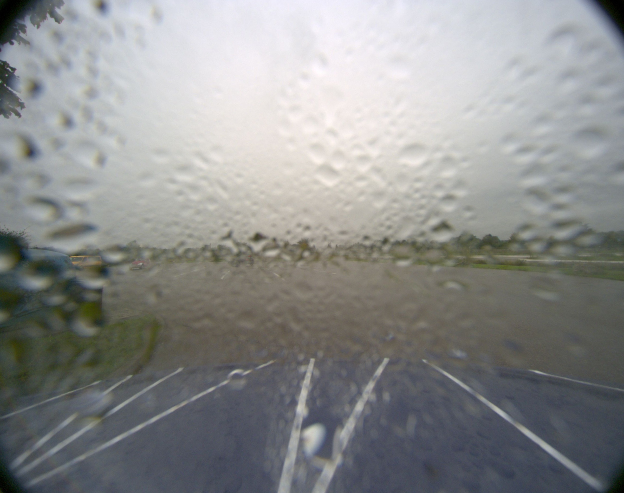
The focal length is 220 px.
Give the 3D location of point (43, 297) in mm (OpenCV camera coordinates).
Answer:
(-5717, 1028, 4639)

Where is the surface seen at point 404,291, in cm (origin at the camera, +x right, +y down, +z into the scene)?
(349, 162, 835)

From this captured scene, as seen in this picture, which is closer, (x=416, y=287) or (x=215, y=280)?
(x=416, y=287)

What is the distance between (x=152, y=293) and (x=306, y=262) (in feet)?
77.4

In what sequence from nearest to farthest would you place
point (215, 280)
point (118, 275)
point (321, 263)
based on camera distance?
point (215, 280) → point (118, 275) → point (321, 263)

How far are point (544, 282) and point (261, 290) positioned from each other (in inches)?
459

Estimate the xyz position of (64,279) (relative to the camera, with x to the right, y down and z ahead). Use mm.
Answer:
(-5708, 695, 5035)

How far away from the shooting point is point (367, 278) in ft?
40.6

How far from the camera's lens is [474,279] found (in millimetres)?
10238

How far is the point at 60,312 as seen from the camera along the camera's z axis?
480cm

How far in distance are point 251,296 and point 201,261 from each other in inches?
1910

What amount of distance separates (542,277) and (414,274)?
18.0 feet

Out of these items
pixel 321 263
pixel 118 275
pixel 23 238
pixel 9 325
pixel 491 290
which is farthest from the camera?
pixel 321 263

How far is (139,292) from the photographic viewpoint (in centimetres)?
1003

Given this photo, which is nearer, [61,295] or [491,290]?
[61,295]

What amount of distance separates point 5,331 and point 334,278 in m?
11.4

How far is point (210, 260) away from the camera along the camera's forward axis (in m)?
48.6

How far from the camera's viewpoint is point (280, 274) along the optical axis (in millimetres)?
16282

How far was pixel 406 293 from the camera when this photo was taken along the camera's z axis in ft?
26.2

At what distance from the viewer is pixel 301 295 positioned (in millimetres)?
8296

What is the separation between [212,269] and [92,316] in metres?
20.7

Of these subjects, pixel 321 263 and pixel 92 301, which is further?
pixel 321 263

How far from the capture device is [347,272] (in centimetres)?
1598
